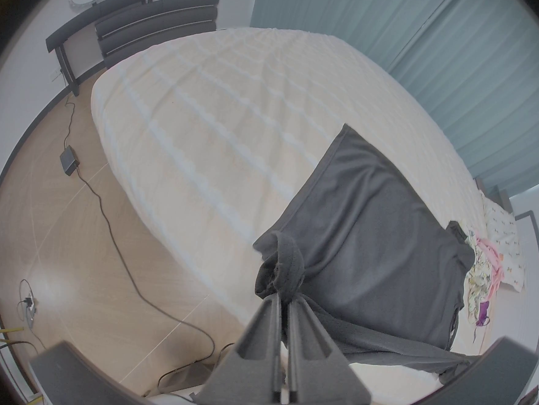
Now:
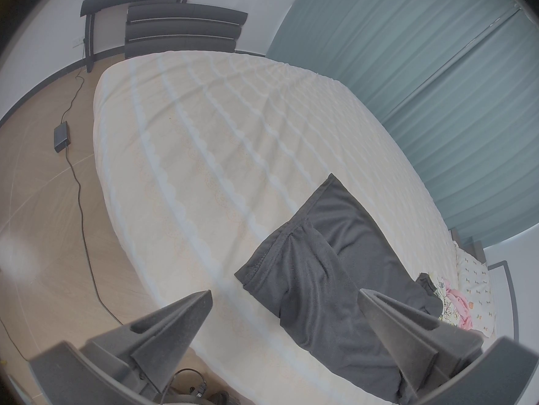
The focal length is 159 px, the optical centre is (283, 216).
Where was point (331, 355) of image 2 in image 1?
[371, 305]
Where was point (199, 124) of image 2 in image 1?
[202, 100]
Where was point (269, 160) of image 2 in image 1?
[280, 120]
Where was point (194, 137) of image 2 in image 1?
[201, 112]
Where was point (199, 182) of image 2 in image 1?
[215, 152]
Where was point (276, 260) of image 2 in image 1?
[305, 213]
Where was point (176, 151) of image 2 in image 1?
[186, 129]
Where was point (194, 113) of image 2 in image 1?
[195, 92]
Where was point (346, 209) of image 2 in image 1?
[366, 157]
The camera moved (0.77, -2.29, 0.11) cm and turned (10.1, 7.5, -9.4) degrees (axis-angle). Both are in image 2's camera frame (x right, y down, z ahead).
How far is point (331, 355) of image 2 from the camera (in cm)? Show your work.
In image 1: (371, 305)
Lens distortion: too large to triangulate
Estimated depth ≈ 17.8 cm
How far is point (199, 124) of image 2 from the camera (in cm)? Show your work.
In image 1: (202, 100)
Lens distortion: too large to triangulate
Estimated depth ≈ 23.7 cm
